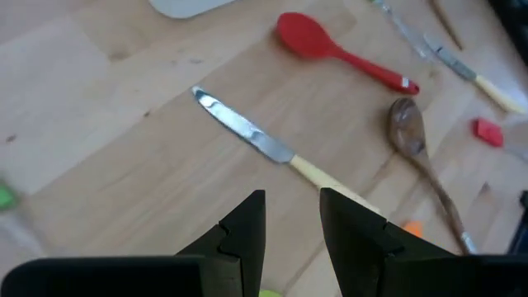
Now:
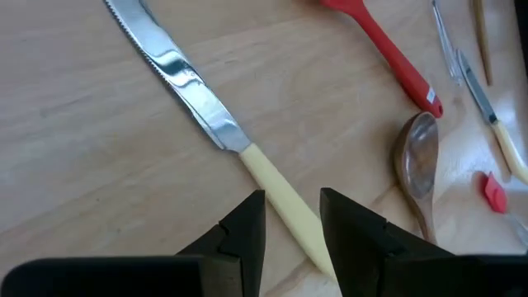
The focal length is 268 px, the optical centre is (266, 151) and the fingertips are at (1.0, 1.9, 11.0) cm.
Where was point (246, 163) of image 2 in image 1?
[294, 166]
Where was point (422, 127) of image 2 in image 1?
[401, 111]
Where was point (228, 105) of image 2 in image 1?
[275, 136]
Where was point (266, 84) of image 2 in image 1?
[292, 117]
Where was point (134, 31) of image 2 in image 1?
[219, 116]
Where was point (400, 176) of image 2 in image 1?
[397, 145]
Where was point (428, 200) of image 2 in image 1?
[424, 154]
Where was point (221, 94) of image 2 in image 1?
[270, 132]
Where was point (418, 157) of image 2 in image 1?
[408, 127]
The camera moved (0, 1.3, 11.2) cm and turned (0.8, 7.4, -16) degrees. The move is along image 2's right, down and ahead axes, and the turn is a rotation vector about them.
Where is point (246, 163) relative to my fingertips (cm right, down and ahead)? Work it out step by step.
Same point in image 1: (294, 166)
Lens distortion: small
Corrected for the turn = (294, 166) rotated by (-0.8, -7.4, 16) degrees = (254, 172)
Shift in y = 172 - 163 = 9 px, too small to triangulate
Depth by eye ≈ 14.6 cm
Right of the camera = (x - centre x) × depth / focal length = (246 - 266) × 14.6 / 268 = -1.1 cm
Down from the camera = (y - centre y) × depth / focal length = (163 - 151) × 14.6 / 268 = 0.7 cm
Offset = (right, down, depth) - fingertips = (-1.1, 0.7, 14.6) - (1.0, 1.9, 11.0) = (-2.1, -1.2, 3.6) cm
Is that point where the fingertips would close? no
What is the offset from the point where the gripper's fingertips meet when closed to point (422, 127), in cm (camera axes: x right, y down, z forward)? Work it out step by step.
Same point in image 1: (401, 111)
Lens distortion: small
Corrected for the turn = (401, 111) rotated by (-0.8, -7.4, 16) degrees = (365, 149)
Shift in x = 365 - 422 = -57 px
Pixels from centre = 365 - 266 = 99 px
Depth = (focal length × move right - pixels from centre × move ahead) / shift = (268 × 0 - 99 × 11.2) / (-57) = (0 - 1108.8) / (-57) = -1108.8 / (-57) = 19.5 cm
Right of the camera ≈ 11.5 cm
Down from the camera ≈ -1.8 cm
Offset = (right, down, depth) - fingertips = (11.5, -1.8, 19.5) - (1.0, 1.9, 11.0) = (10.5, -3.7, 8.5) cm
Is that point where the fingertips would close? no
